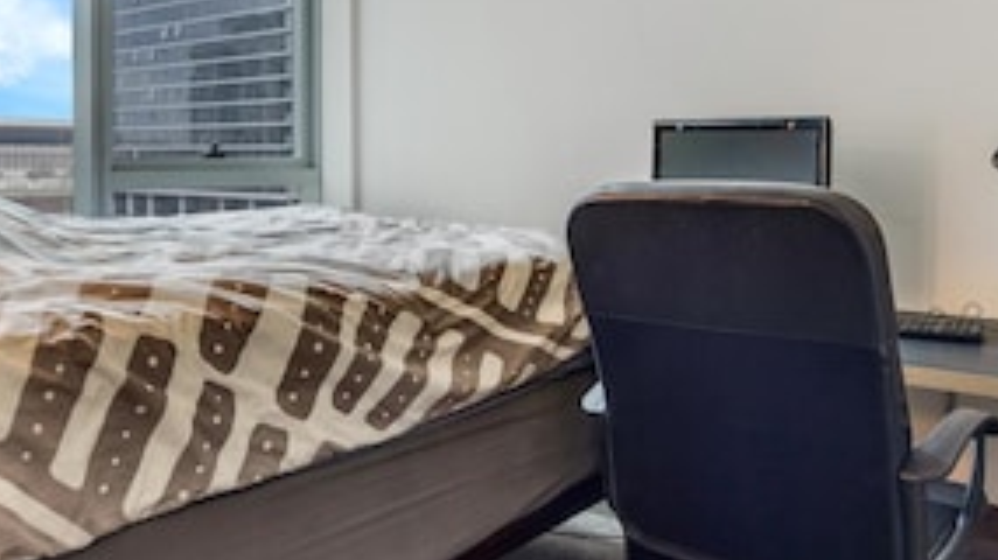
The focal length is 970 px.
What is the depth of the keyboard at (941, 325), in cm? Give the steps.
Endpoints: (897, 322), (987, 332)
True span ≈ 19.3 cm
Span in the image = √((987 − 897)² + (332 − 322)²) = 91 px
Distance = focal length × true span / span in the image = 970 × 19.3 / 91 = 205.7 cm
